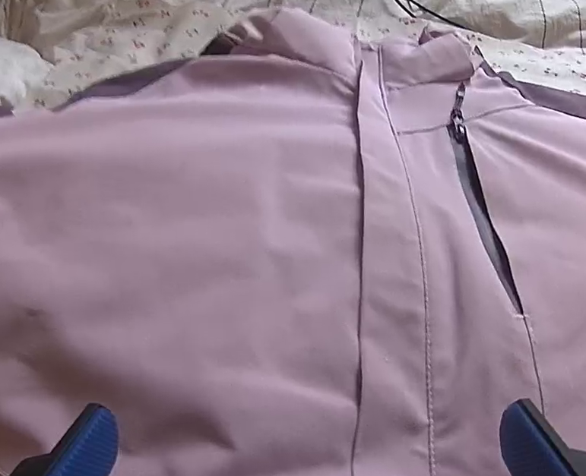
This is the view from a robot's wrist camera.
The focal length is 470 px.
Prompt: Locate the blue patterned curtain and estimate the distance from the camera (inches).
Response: I can't see the blue patterned curtain here.

